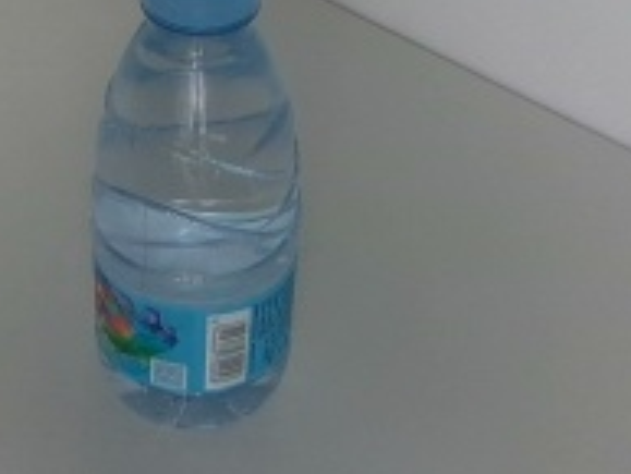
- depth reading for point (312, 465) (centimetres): 48.5
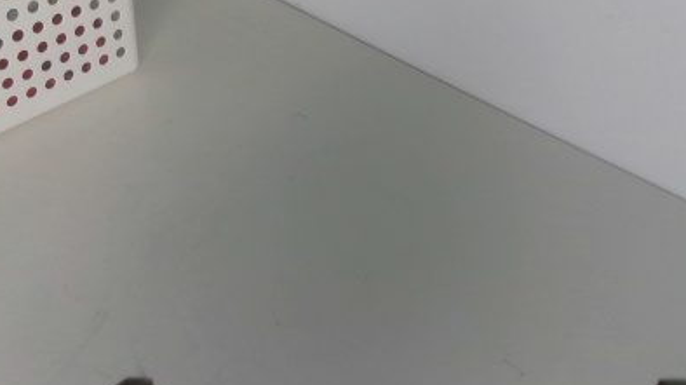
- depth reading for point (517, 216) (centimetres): 55.9
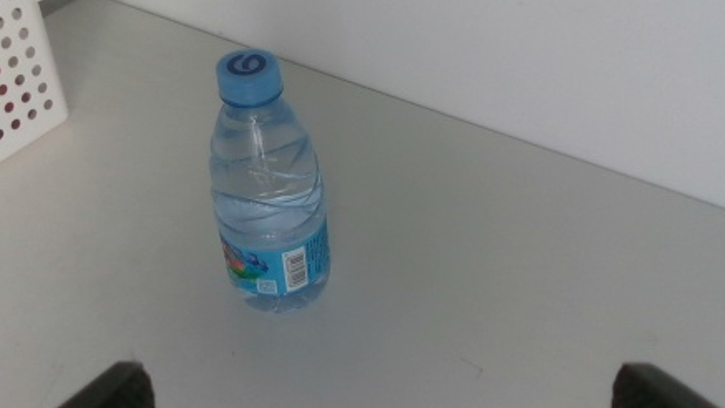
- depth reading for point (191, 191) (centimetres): 56.2
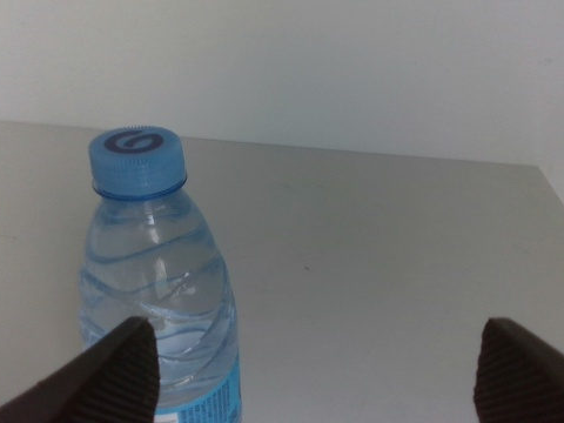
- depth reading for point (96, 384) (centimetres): 8.8
